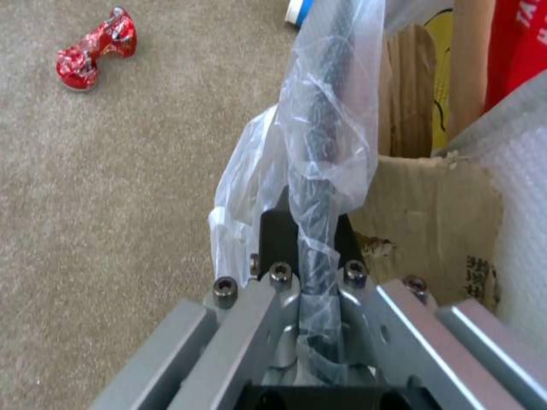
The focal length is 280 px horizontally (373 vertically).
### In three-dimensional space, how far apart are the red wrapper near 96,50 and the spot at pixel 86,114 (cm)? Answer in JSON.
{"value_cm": 7.4}

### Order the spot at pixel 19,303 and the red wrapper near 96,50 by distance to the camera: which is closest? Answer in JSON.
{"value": "spot at pixel 19,303"}

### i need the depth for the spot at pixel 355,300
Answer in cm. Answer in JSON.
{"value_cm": 9.4}

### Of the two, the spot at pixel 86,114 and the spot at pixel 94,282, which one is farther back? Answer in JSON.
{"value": "spot at pixel 86,114"}

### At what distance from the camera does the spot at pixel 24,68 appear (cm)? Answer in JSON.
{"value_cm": 42.2}

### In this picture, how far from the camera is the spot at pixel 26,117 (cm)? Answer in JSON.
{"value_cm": 39.6}

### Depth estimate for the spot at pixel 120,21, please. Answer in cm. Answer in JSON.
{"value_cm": 42.0}

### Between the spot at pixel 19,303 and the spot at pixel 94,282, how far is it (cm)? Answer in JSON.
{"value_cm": 7.8}

